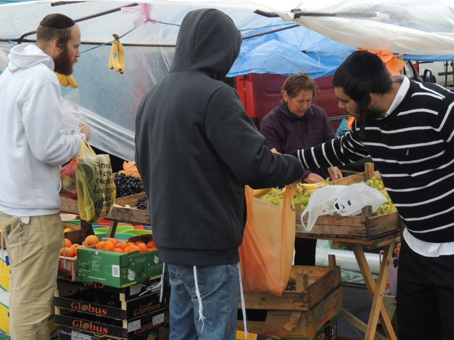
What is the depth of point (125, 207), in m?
4.461
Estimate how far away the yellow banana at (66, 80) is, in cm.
428.9
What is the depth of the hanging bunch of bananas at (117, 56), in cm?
512.5
